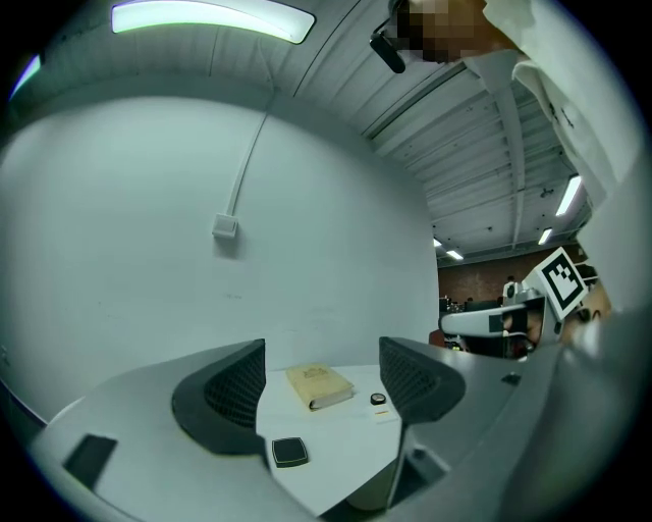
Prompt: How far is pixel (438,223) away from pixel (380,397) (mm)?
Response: Roughly 3874 millimeters in a straight line.

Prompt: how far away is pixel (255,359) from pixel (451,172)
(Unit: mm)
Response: Around 2715 millimeters.

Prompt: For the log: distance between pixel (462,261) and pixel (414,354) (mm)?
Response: 6747 millimeters

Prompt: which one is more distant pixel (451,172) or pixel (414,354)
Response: Pixel (451,172) is further away.

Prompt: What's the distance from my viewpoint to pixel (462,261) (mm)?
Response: Maybe 4602 millimeters.

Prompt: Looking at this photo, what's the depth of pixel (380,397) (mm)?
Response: 392 millimeters from the camera.

